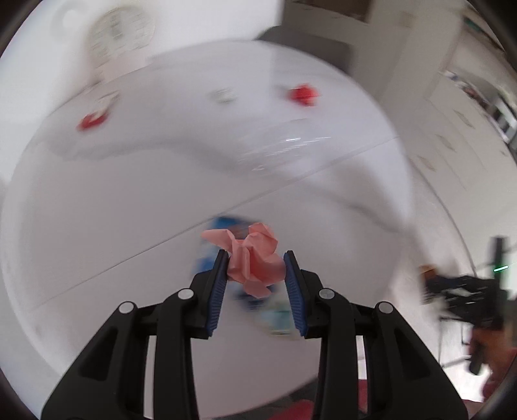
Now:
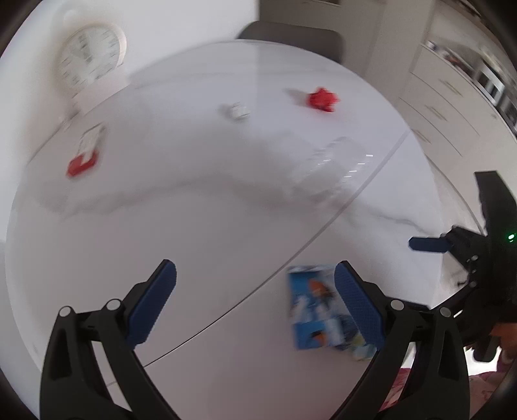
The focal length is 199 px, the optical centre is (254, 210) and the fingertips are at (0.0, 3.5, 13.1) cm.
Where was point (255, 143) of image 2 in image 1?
[229, 121]
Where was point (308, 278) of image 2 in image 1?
[229, 224]
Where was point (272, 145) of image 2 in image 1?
[243, 125]
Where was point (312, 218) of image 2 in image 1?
[254, 183]
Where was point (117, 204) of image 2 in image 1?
[109, 153]
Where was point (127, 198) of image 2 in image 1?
[118, 149]
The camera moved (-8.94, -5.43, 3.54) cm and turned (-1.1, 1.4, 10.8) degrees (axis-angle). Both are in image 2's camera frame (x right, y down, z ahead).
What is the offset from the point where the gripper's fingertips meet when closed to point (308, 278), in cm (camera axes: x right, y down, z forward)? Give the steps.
Match in image 1: (229, 224)
Lens distortion: small
Without the rotation = (229, 224) rotated by (1.1, -1.4, -10.8) degrees = (227, 225)
Parallax in x = 227 - 308 = -81 px
Pixels from centre = 227 - 254 = -27 px
Depth = (focal length * move right - pixels from centre * move ahead) / parallax = (199 * (-8.94) - (-27) * 3.54) / (-81) = (-1779.06 - (-95.58)) / (-81) = -1683.48 / (-81) = 20.8 cm
Right of the camera ~ 5.9 cm
Down from the camera ~ 7.6 cm
From the fingertips = (right, down, depth) - fingertips = (5.9, 7.6, 20.8) - (0.0, 3.5, 13.1) = (5.9, 4.1, 7.7) cm
Is that point where the fingertips would close? no
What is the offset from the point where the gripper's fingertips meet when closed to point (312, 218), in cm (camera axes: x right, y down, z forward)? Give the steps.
Match in image 1: (254, 183)
Lens distortion: small
Without the rotation = (254, 183) rotated by (1.1, -1.4, -10.8) degrees = (244, 180)
Parallax in x = 244 - 312 = -68 px
Pixels from centre = 244 - 254 = -10 px
Depth = (focal length * move right - pixels from centre * move ahead) / parallax = (199 * (-8.94) - (-10) * 3.54) / (-68) = (-1779.06 - (-35.4)) / (-68) = -1743.66 / (-68) = 25.6 cm
Right of the camera ~ 7.7 cm
Down from the camera ~ 1.0 cm
From the fingertips = (right, down, depth) - fingertips = (7.7, 1.0, 25.6) - (0.0, 3.5, 13.1) = (7.7, -2.5, 12.5) cm
Is that point where the fingertips would close? no
